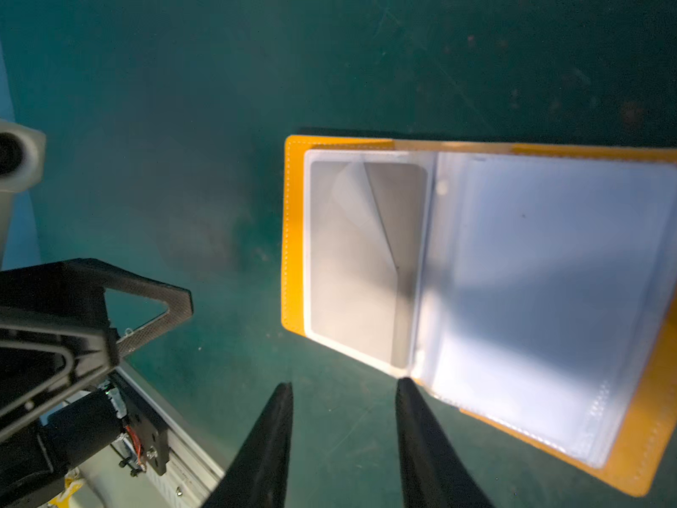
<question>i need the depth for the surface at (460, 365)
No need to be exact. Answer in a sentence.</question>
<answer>The surface at (460, 365) lies at roughly 12 cm from the camera.</answer>
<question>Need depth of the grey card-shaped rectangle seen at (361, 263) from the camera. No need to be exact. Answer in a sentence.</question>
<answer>The grey card-shaped rectangle seen at (361, 263) lies at roughly 14 cm from the camera.</answer>
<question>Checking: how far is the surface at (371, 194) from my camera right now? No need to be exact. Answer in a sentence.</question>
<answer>Along the camera's viewing axis, the surface at (371, 194) is 13 cm out.</answer>
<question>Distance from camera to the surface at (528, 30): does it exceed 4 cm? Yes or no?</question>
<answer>yes</answer>
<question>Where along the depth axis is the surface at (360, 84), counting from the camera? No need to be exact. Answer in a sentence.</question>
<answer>The distance from the camera to the surface at (360, 84) is 12 cm.</answer>
